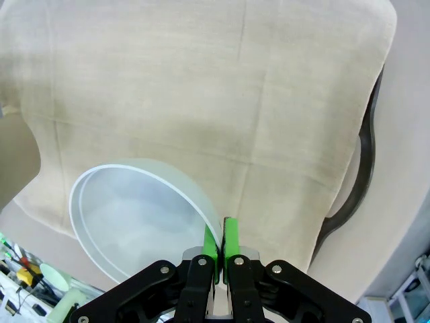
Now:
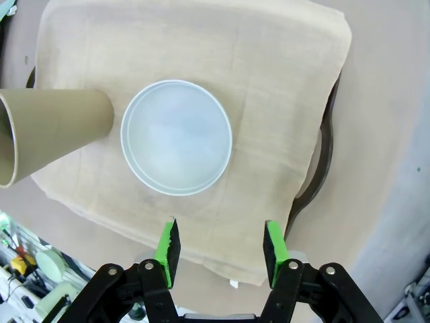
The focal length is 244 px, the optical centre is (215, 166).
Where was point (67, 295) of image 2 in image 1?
[77, 304]
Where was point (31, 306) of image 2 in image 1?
[44, 314]
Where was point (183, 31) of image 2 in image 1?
[169, 9]
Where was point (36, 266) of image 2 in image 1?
[42, 276]
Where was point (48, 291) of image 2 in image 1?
[58, 298]
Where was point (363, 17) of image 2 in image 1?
out of view
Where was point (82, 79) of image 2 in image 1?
[49, 86]
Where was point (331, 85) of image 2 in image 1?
[373, 79]
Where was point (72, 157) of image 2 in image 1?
[53, 178]
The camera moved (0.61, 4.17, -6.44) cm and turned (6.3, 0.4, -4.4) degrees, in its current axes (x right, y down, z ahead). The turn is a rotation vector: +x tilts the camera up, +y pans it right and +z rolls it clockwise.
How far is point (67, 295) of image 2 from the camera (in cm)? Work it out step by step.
Match in image 1: (77, 304)
Lens distortion: too large to triangulate
Depth by eye ≈ 58.6 cm
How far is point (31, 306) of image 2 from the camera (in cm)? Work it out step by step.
Match in image 1: (44, 314)
Lens distortion: too large to triangulate
Depth by eye ≈ 68.7 cm
